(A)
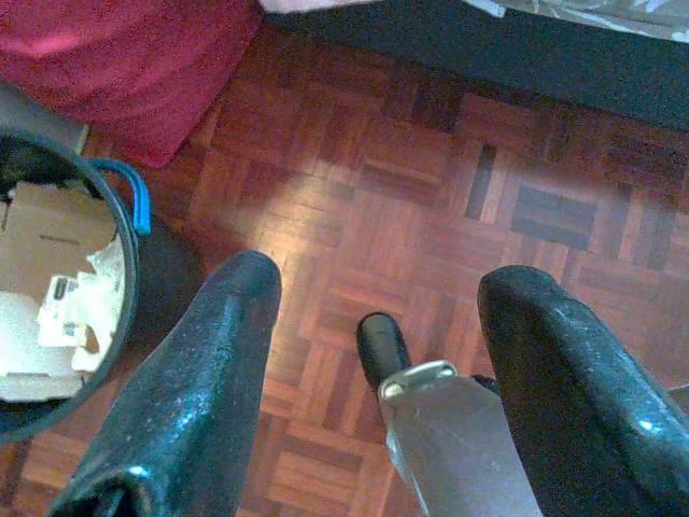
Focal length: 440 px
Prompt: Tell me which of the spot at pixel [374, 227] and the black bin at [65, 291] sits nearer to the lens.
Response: black bin at [65, 291]

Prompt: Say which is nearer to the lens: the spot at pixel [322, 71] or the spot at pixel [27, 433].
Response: spot at pixel [27, 433]

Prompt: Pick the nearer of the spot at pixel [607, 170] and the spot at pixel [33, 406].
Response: spot at pixel [33, 406]

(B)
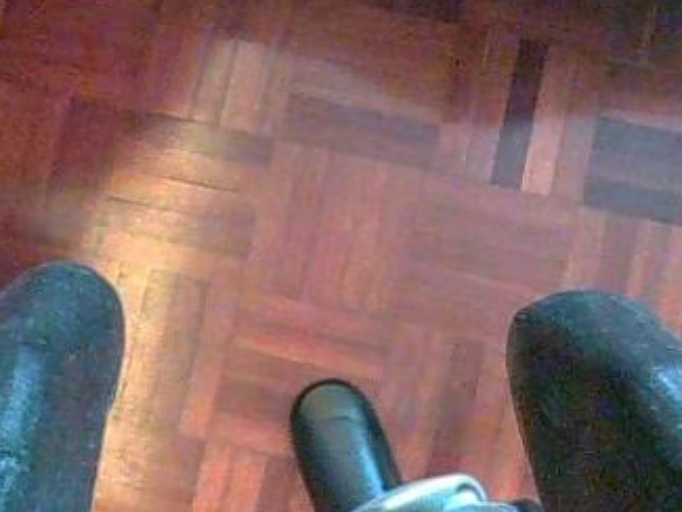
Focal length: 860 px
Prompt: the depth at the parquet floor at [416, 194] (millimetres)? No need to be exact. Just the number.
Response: 700

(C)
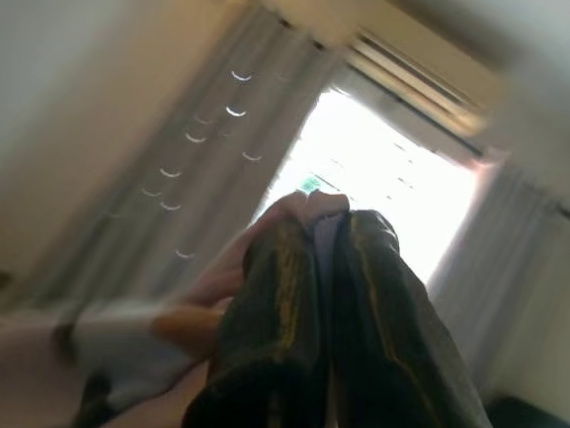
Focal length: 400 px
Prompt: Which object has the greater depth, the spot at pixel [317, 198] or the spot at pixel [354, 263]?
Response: spot at pixel [317, 198]

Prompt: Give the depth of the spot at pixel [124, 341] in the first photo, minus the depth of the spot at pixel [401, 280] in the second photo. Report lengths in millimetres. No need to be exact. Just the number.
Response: -274

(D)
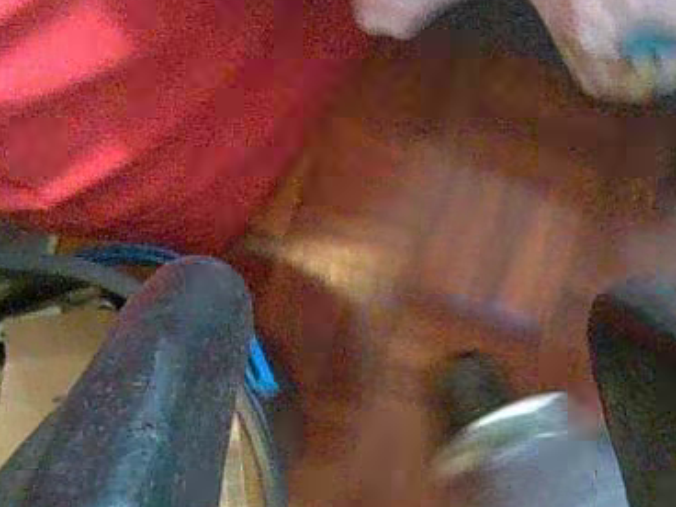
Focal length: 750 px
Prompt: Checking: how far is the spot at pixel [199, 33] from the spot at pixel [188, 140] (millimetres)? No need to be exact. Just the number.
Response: 70

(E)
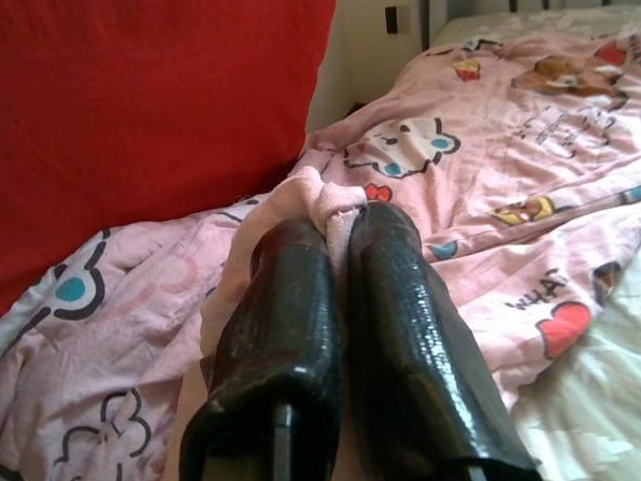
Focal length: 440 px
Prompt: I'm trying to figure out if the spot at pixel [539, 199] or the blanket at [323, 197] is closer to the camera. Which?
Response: blanket at [323, 197]

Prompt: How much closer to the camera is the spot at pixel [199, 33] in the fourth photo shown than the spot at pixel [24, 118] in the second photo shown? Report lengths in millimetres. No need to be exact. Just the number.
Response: 293

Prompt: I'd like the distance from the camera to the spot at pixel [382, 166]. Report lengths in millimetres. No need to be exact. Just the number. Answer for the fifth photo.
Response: 694

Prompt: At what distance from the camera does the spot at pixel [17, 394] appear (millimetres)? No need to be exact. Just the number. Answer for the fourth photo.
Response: 482

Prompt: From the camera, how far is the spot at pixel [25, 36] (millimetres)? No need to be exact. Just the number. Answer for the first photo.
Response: 405

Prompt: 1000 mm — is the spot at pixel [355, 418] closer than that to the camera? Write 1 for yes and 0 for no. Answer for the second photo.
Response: 1

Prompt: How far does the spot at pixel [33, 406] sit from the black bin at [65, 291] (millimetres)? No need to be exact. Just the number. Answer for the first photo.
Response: 140

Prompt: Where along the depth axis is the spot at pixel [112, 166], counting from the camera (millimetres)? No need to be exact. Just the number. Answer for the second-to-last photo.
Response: 400

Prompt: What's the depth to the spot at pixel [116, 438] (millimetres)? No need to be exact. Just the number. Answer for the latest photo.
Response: 373

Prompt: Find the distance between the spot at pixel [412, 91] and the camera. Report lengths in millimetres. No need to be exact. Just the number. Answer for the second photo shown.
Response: 704

